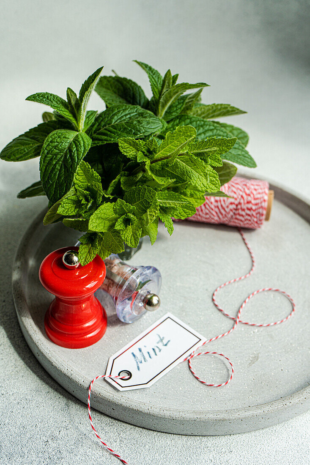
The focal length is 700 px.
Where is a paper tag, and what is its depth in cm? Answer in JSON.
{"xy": [153, 354], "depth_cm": 58.4}
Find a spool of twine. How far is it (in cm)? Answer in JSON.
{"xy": [237, 204], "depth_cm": 67.9}
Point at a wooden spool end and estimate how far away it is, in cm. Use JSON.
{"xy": [269, 204], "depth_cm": 69.3}
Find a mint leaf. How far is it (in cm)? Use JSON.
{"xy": [215, 131], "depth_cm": 60.5}
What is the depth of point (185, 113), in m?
0.626
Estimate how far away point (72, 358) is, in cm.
57.2
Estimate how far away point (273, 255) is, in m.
0.683
